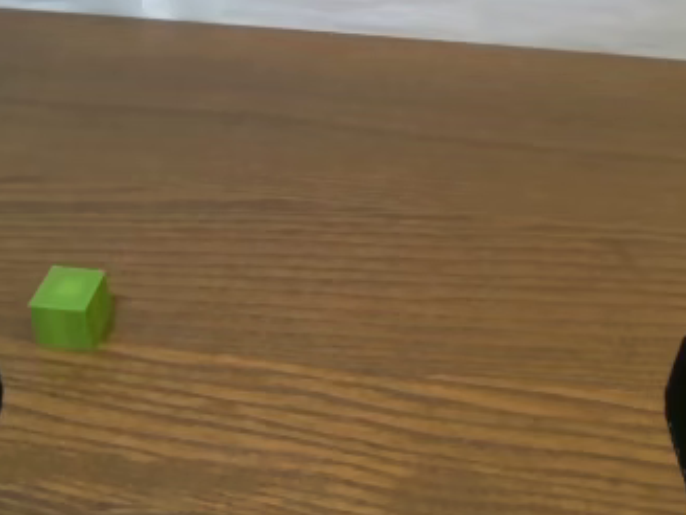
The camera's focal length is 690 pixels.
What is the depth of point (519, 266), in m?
0.376
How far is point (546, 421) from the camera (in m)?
0.294
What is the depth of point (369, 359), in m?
0.318
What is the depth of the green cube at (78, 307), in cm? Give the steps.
True size: about 3.5 cm
Edges: (30, 307), (111, 307)
Apparent size = 111 - 30 = 81 px
Distance = focal length * true size / apparent size = 690 * 3.5 / 81 = 29.8 cm
